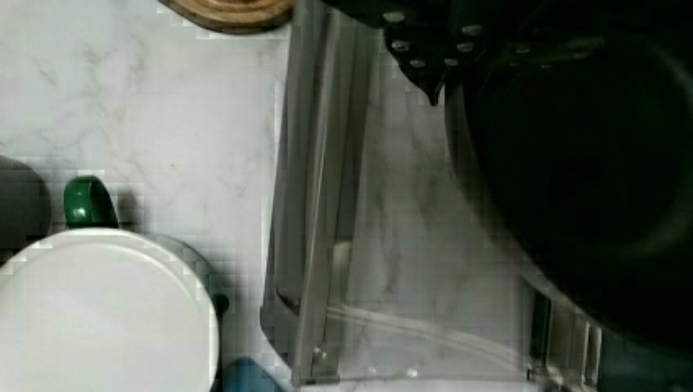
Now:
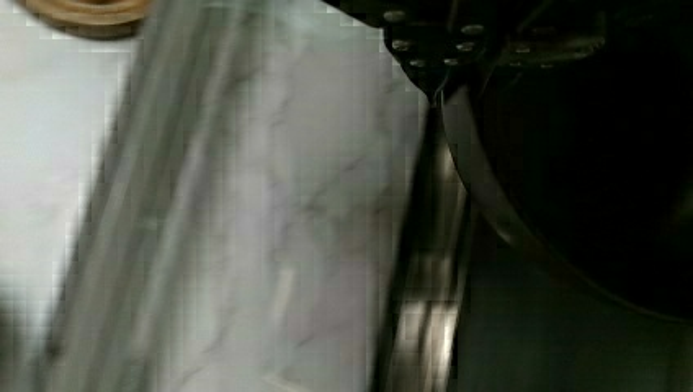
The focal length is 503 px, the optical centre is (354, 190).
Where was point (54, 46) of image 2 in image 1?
[218, 46]
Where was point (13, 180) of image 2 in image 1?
[209, 166]
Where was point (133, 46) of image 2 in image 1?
[281, 35]
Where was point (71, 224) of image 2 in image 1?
[259, 197]
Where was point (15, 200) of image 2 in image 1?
[213, 182]
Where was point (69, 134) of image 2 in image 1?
[244, 121]
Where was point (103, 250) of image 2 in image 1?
[320, 214]
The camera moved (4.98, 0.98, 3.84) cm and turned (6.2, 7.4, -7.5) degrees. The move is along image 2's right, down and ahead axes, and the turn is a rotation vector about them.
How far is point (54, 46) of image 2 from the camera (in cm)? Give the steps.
Same point in image 1: (218, 46)
Lens distortion: small
Without the rotation = (218, 46) rotated by (-6.2, -7.4, 7.5) degrees = (167, 78)
Parallax in x = 167 - 54 = 113 px
Pixels from centre = 167 - 354 = -187 px
Depth = (focal length * move right - pixels from centre * move ahead) / parallax = (503 * 4.98 - (-187) * 3.84) / 113 = (2504.94 - (-718.08)) / 113 = 3223.02 / 113 = 28.5 cm
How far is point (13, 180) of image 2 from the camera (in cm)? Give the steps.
Same point in image 1: (209, 166)
Lens distortion: small
Without the rotation = (209, 166) rotated by (-6.2, -7.4, 7.5) degrees = (137, 197)
Parallax in x = 137 - 13 = 124 px
Pixels from centre = 137 - 354 = -217 px
Depth = (focal length * move right - pixels from centre * move ahead) / parallax = (503 * 4.98 - (-217) * 3.84) / 124 = (2504.94 - (-833.28)) / 124 = 3338.22 / 124 = 26.9 cm
